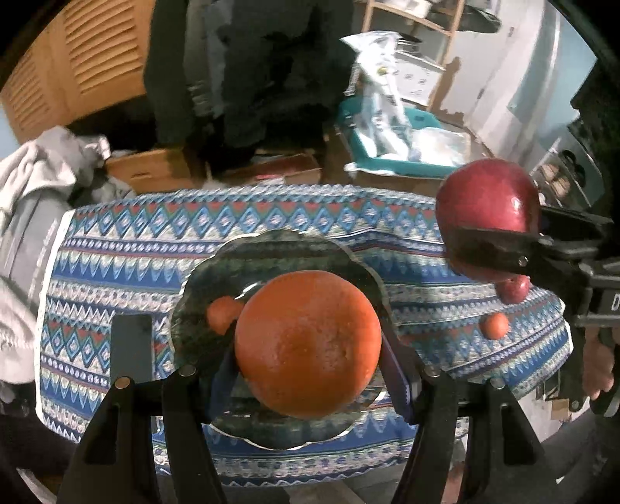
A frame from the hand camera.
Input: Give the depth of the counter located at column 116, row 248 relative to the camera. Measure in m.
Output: Depth: 0.279 meters.
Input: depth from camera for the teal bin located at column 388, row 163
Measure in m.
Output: Around 0.472 meters.
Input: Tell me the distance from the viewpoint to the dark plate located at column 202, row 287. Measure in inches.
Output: Maybe 11.2 inches.
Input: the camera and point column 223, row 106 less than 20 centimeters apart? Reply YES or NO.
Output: NO.
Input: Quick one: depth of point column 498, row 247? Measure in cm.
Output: The depth is 7.8 centimeters.
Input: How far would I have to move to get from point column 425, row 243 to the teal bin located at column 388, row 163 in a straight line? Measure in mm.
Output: About 219 millimeters, straight-line.
